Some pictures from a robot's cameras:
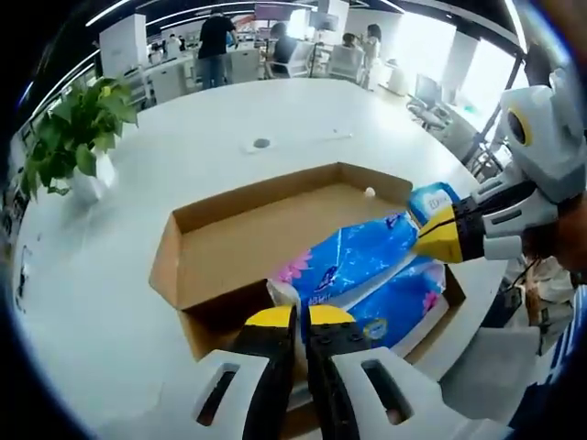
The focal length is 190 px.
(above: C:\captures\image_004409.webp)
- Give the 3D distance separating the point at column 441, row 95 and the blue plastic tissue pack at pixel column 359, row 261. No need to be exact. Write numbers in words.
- Three hundred thirty-five centimetres.
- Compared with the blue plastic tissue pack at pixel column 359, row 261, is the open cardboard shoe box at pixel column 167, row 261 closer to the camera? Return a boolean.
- False
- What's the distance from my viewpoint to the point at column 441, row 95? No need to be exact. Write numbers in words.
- One hundred ninety-one centimetres.
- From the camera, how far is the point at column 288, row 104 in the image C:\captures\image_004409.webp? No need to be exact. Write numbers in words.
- Fifty-eight centimetres.
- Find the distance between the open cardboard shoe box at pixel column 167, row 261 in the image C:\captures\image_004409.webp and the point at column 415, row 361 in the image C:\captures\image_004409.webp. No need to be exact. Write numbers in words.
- Twenty-seven centimetres.
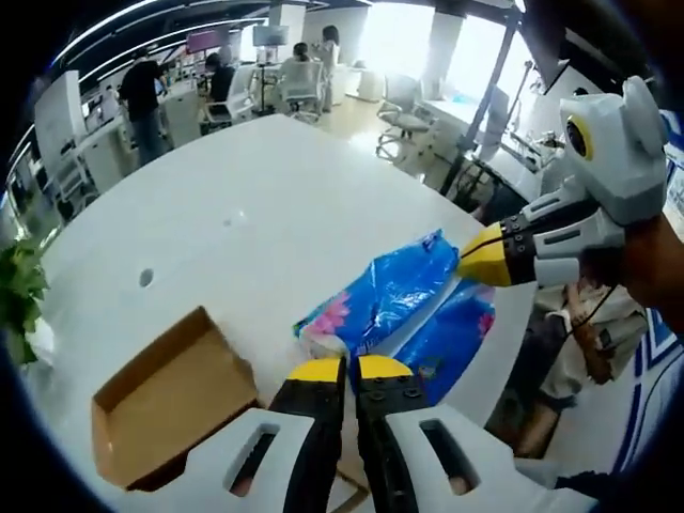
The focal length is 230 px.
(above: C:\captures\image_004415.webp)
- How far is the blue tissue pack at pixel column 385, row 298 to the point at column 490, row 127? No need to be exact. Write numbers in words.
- Seventy centimetres.
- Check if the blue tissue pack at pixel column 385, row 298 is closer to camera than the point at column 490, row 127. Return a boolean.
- True
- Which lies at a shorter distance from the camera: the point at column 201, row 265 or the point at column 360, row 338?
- The point at column 360, row 338.
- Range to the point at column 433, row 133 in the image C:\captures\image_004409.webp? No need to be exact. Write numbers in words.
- Two hundred eleven centimetres.
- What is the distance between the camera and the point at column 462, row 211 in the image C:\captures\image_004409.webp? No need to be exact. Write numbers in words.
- Eleven centimetres.
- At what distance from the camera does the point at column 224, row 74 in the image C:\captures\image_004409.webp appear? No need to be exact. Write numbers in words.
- Two hundred six centimetres.
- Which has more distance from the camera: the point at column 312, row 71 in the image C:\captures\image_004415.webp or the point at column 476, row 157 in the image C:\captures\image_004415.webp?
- The point at column 312, row 71 in the image C:\captures\image_004415.webp.
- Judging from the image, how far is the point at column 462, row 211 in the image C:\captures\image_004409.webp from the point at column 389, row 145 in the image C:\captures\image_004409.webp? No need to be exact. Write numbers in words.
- Forty-six centimetres.
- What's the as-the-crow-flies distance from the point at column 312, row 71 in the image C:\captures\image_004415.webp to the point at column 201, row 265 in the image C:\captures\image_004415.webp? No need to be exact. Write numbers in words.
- Three hundred two centimetres.
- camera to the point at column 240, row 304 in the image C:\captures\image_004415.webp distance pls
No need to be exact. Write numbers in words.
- Thirty-two centimetres.
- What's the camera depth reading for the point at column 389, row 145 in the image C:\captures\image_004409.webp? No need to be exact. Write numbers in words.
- Fifty centimetres.
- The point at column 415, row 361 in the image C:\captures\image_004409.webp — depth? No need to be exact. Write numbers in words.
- Thirteen centimetres.
